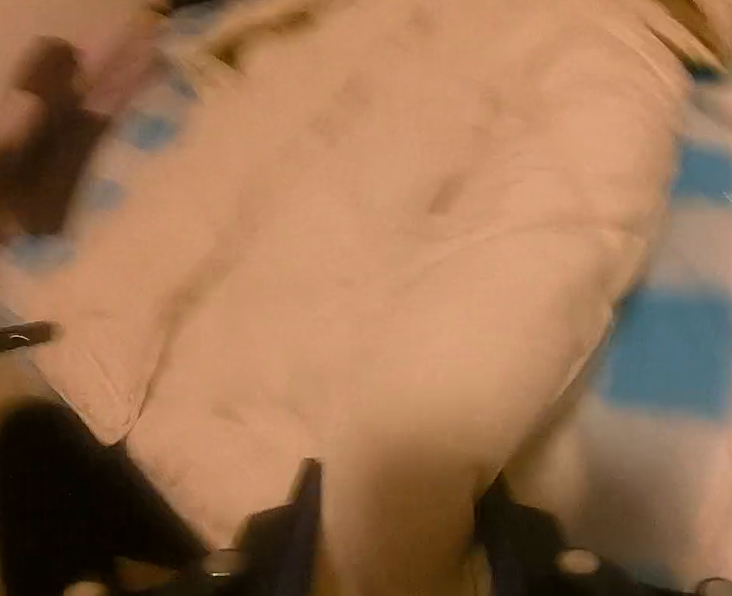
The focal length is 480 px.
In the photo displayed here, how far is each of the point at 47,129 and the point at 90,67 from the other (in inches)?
4.20

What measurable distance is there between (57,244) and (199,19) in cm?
45.5

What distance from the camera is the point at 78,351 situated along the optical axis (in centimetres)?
37.2

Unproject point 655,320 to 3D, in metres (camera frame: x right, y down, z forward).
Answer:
(0.120, 0.007, 0.173)

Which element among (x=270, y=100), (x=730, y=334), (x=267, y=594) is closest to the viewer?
(x=267, y=594)

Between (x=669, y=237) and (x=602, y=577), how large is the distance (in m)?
0.175

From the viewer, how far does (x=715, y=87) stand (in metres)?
0.211

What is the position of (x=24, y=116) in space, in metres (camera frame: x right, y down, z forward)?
(-0.482, -0.272, 0.513)

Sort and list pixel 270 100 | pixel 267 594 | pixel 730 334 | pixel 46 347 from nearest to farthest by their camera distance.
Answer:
pixel 267 594 → pixel 730 334 → pixel 46 347 → pixel 270 100

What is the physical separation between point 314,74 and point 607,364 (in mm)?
413

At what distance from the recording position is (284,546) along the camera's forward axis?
0.082m

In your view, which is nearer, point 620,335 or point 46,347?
point 620,335

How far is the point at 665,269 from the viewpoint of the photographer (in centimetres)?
18.1

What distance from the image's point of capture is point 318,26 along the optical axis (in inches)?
21.21

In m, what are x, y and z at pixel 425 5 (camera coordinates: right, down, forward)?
(0.055, -0.305, 0.426)

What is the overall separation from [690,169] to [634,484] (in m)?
0.159

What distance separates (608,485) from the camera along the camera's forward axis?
0.502 ft

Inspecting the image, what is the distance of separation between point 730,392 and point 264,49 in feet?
2.076

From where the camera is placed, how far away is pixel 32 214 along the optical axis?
0.548 metres

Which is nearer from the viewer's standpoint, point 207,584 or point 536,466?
point 207,584

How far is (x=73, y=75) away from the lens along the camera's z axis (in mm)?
537

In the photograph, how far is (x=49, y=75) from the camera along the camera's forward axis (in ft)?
1.768

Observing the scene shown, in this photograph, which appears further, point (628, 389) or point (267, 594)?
point (628, 389)
